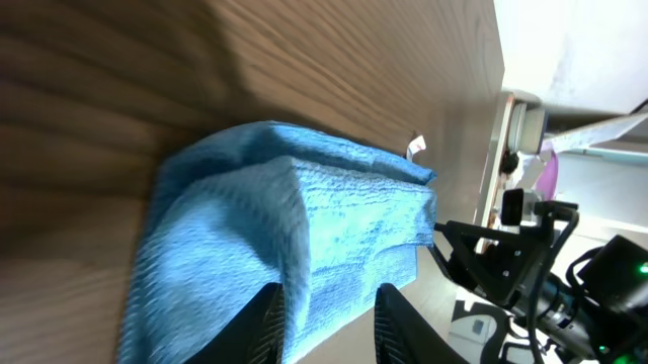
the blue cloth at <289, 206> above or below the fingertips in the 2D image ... above
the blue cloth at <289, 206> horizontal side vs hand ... left
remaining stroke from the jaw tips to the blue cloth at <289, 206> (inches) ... 1.2
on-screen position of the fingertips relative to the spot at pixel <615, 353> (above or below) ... above
